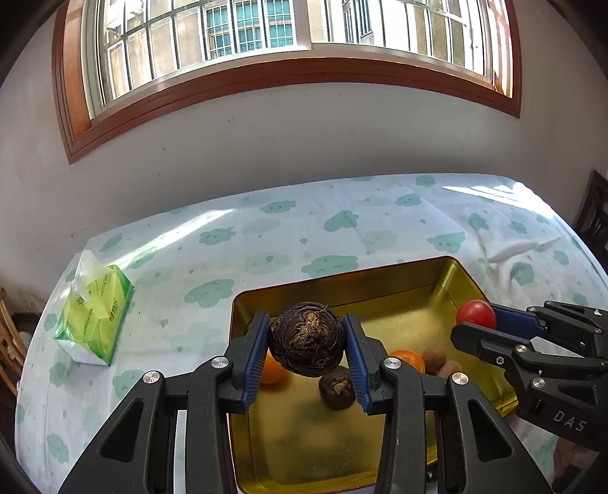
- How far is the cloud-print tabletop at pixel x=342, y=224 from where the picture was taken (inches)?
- 14.3 inches
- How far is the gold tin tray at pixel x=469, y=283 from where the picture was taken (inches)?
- 7.8 inches
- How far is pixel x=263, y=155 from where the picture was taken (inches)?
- 21.1 inches
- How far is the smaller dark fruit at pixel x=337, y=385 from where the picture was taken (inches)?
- 6.4 inches
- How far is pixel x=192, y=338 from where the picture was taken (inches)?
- 8.9 inches
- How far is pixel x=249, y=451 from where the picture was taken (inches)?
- 5.2 inches
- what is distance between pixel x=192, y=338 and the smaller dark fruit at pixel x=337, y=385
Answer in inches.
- 6.4 inches
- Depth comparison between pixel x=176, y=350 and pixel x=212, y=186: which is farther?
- pixel x=212, y=186
